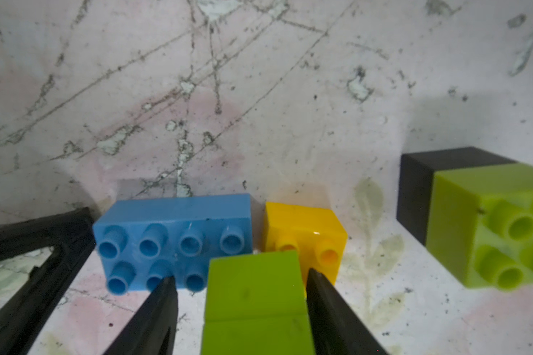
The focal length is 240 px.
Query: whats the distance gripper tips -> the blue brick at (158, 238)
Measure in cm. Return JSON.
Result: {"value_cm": 4}
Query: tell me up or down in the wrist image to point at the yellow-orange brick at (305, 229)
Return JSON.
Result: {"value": "up"}
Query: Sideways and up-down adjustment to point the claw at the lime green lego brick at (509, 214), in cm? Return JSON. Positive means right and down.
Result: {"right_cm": 7, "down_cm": -4}
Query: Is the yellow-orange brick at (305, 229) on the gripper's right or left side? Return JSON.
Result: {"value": "right"}
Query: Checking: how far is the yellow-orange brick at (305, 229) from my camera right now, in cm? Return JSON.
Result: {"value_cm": 10}
